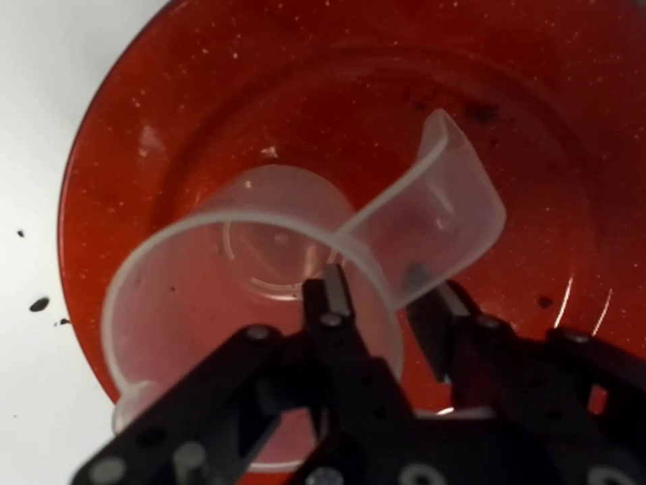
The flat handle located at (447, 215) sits 0.17m from the camera.
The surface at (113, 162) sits 0.18m from the camera.
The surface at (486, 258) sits 0.21m from the camera.
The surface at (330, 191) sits 0.20m from the camera.
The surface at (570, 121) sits 0.19m from the camera.
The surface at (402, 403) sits 0.09m from the camera.
